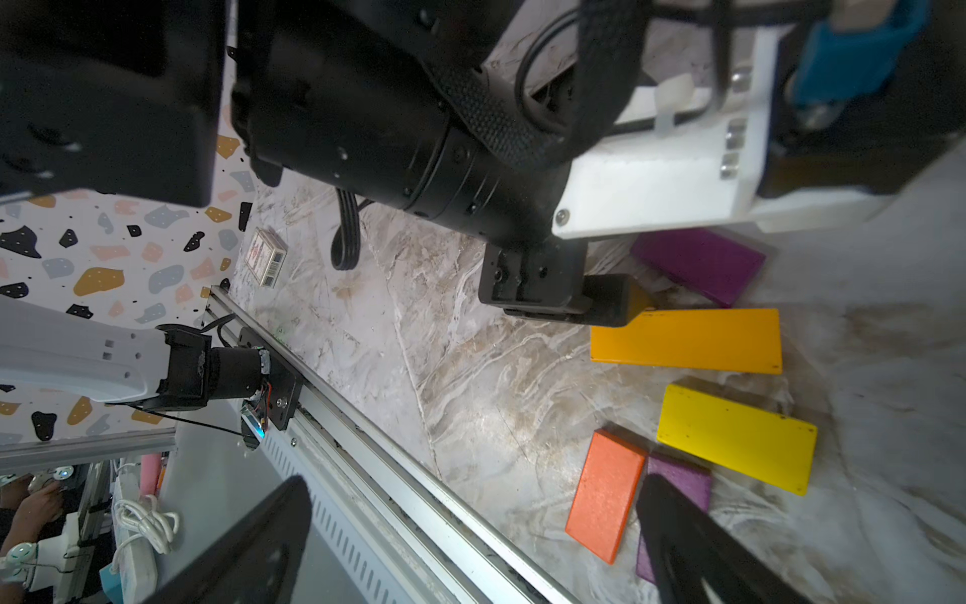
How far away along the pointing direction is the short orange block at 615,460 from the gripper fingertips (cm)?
7.5 cm
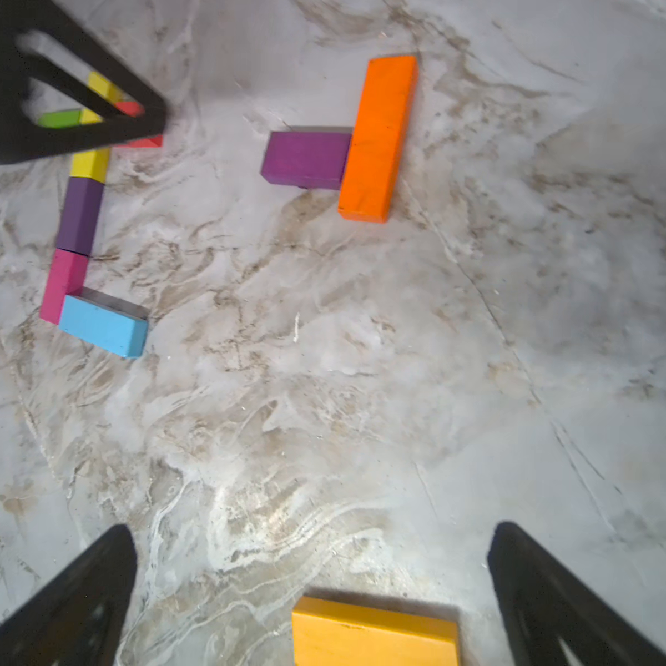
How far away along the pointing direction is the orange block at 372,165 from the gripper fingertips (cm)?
17.3 cm
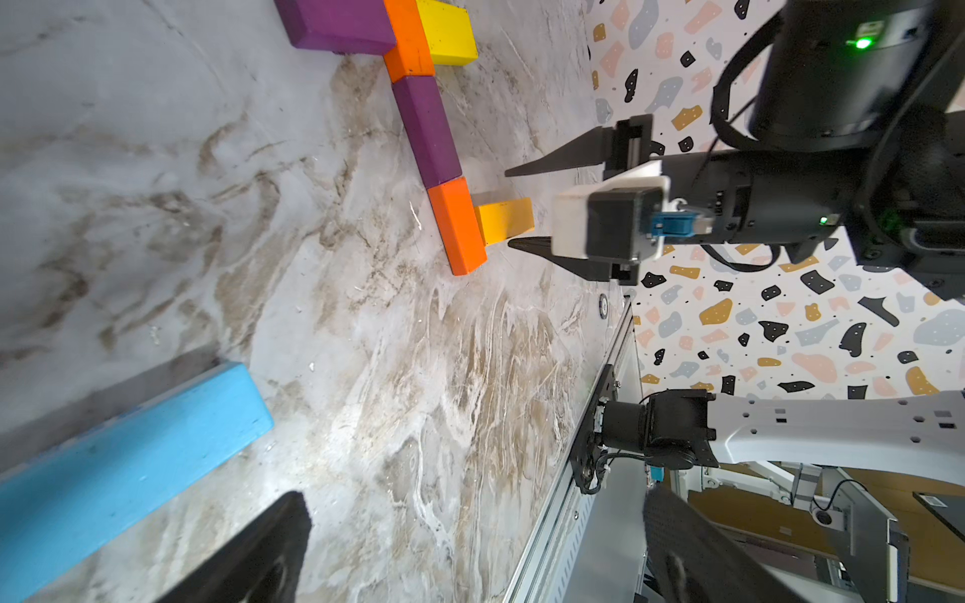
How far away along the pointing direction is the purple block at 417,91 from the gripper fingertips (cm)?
18.3 cm
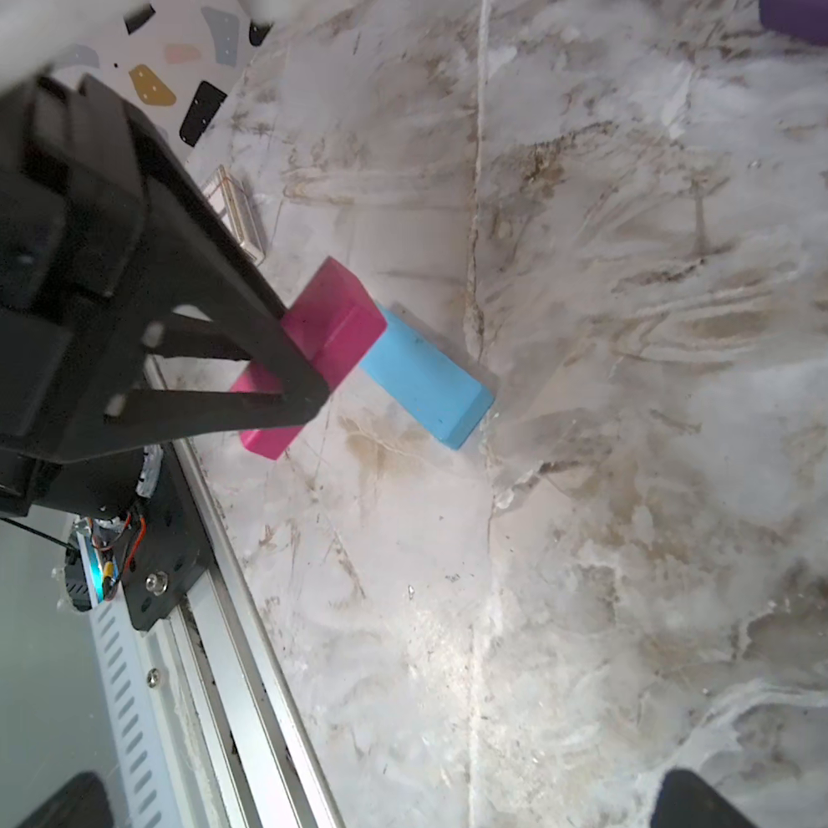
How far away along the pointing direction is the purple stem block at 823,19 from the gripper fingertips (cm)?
18.1 cm
